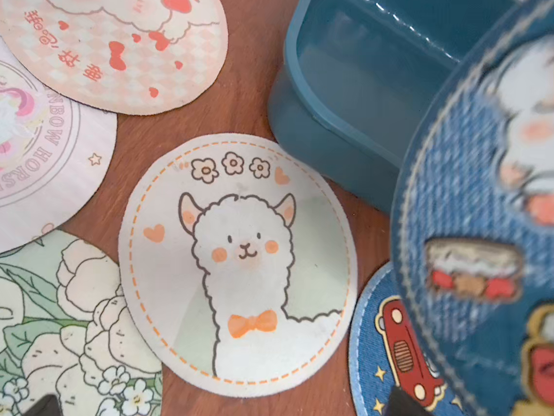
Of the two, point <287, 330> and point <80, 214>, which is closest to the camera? Of point <80, 214> and point <287, 330>, the one nearer the lens is point <80, 214>.
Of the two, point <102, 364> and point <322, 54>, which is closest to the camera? Of point <322, 54> and point <102, 364>, the one nearer the lens is point <102, 364>.
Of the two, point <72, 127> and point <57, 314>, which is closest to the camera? Of point <57, 314> and point <72, 127>, the one nearer the lens is point <57, 314>.
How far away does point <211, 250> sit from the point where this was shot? In this image, the depth of point <211, 250> is roughly 22.1 centimetres.
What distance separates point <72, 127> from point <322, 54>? The actual distance between point <72, 127> and point <322, 54> is close to 23.1 centimetres.
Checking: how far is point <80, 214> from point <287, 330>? The distance from point <80, 214> to point <287, 330> is 15.5 centimetres.
